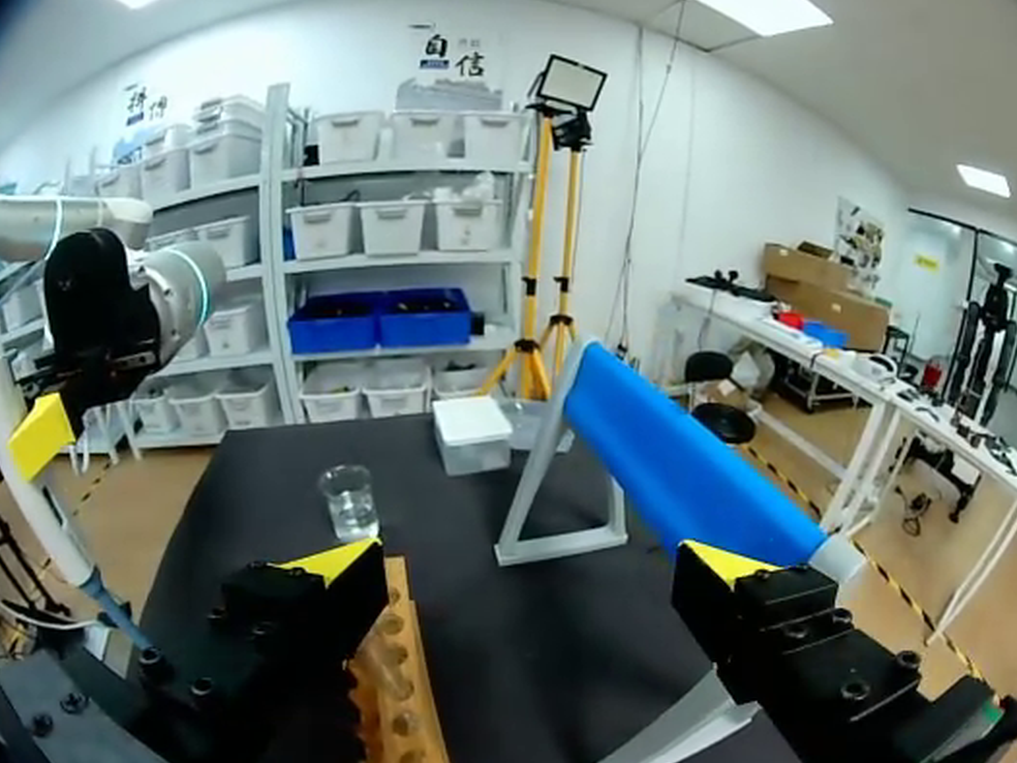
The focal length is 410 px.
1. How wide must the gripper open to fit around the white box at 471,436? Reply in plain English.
It measures about 11.1 centimeters.
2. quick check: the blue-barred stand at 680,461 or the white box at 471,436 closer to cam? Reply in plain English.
Should be the blue-barred stand.
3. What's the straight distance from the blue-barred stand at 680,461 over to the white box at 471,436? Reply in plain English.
Looks like 40.6 centimeters.
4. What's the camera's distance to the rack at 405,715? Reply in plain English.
Maybe 20.8 centimeters.
